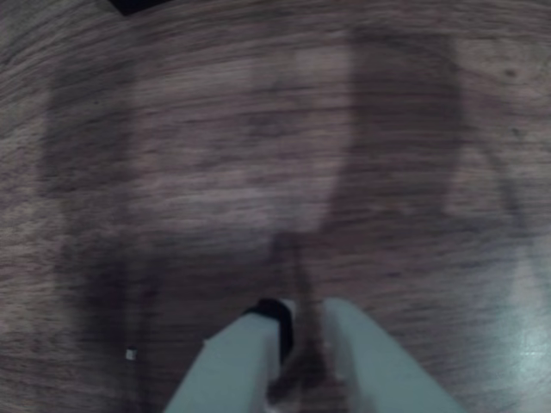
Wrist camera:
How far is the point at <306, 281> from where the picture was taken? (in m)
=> 0.13 m
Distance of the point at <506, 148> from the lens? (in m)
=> 0.13 m
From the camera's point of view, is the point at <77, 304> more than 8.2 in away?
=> No
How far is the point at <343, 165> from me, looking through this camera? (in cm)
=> 14 cm
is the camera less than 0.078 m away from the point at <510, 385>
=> No
